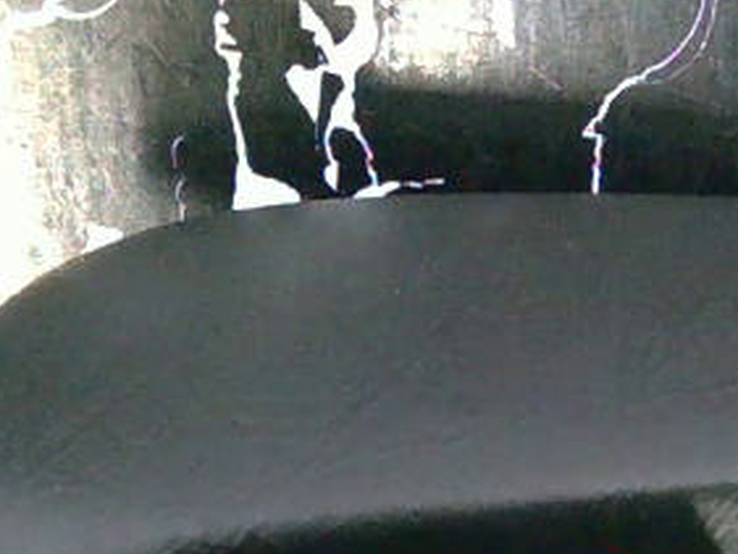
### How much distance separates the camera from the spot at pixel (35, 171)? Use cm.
Somewhere near 13.2 centimetres.

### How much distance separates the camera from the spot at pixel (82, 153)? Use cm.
Somewhere near 13.2 centimetres.

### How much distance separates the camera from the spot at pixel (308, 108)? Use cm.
Somewhere near 13.3 centimetres.

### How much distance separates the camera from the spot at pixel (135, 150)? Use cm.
Somewhere near 13.2 centimetres.

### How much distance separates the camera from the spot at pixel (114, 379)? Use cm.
Somewhere near 7.1 centimetres.

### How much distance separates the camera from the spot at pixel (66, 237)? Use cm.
Somewhere near 13.5 centimetres.

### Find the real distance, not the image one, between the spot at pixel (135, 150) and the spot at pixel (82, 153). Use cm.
Approximately 0.6 centimetres.

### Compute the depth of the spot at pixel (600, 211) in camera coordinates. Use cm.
It's roughly 9.3 centimetres from the lens.

